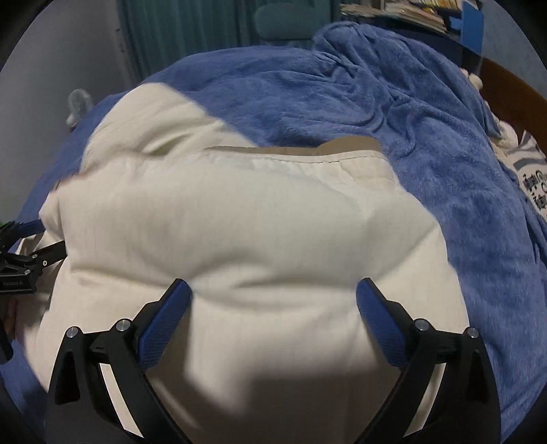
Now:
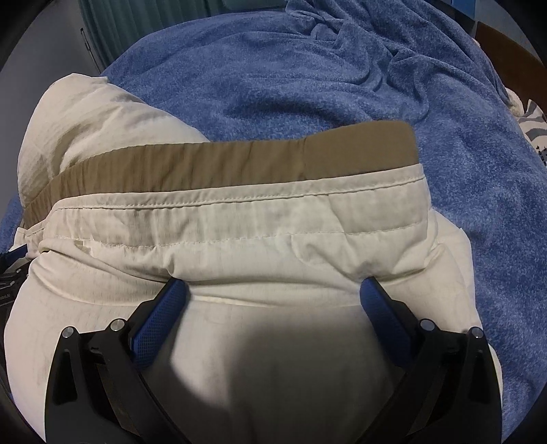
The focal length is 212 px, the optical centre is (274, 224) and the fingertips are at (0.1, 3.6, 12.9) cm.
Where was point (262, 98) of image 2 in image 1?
[295, 134]
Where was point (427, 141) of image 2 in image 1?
[407, 170]
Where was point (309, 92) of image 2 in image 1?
[326, 133]
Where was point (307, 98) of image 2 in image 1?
[325, 138]
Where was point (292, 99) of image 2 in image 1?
[315, 138]
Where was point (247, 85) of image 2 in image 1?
[285, 123]
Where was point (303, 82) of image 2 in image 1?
[323, 124]
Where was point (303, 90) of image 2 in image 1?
[322, 131]
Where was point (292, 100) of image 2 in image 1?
[315, 139]
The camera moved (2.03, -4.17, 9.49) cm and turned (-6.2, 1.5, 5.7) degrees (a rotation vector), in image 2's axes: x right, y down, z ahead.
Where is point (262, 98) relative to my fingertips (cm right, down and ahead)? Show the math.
Same point in image 1: (295, 134)
Lens distortion: too large to triangulate
Depth ≈ 17.8 cm
Right of the camera ≈ -1.1 cm
Down from the camera ≈ -12.1 cm
Offset = (right, down, depth) − fingertips = (-1.1, -12.1, 17.8) − (0.1, 3.6, 12.9) = (-1.2, -15.7, 4.9) cm
Between the fingers? no
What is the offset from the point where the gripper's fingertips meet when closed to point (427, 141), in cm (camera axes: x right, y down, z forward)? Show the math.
Same point in image 1: (407, 170)
Lens distortion: too large to triangulate
Depth ≈ 16.9 cm
Right of the camera ≈ 16.5 cm
Down from the camera ≈ -8.9 cm
Offset = (right, down, depth) − fingertips = (16.5, -8.9, 16.9) − (0.1, 3.6, 12.9) = (16.4, -12.5, 4.0) cm
Between the fingers? no
